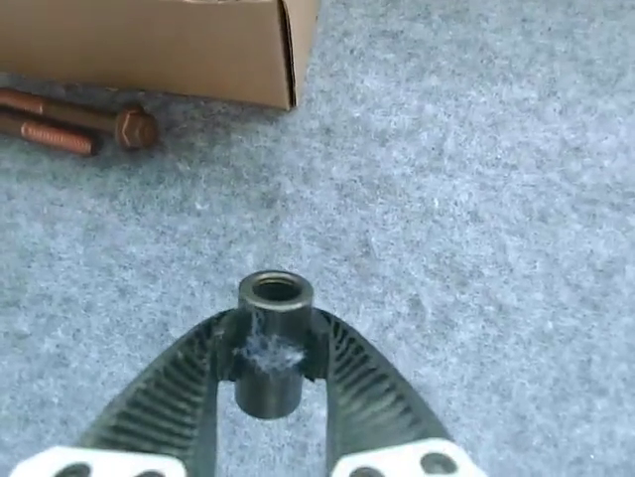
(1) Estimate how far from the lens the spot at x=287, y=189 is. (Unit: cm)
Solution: 18.5
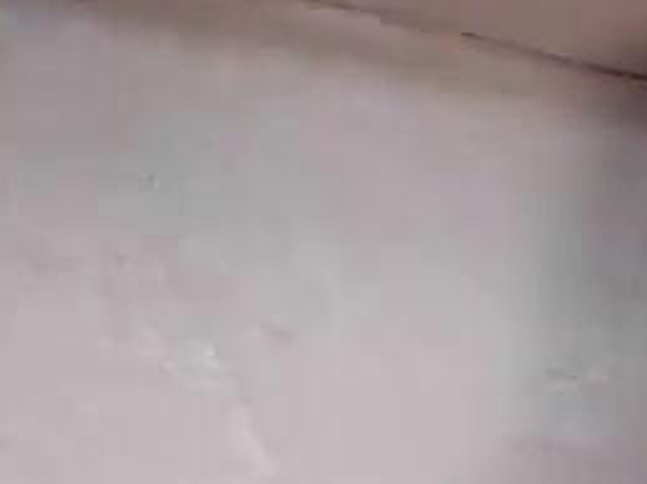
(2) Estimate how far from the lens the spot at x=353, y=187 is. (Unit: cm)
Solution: 24.2
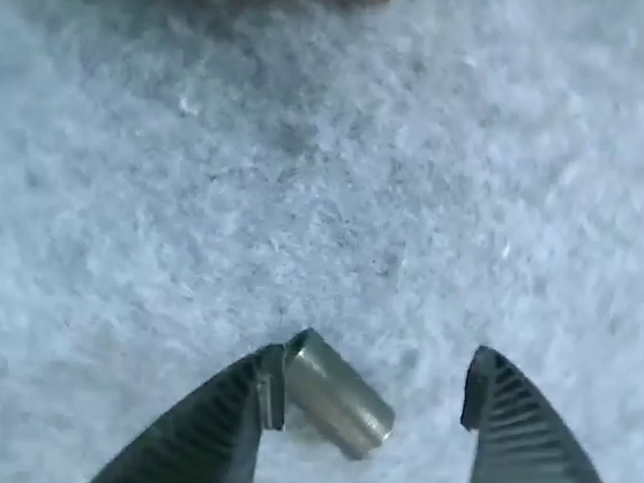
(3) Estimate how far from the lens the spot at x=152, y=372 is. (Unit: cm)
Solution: 14.8
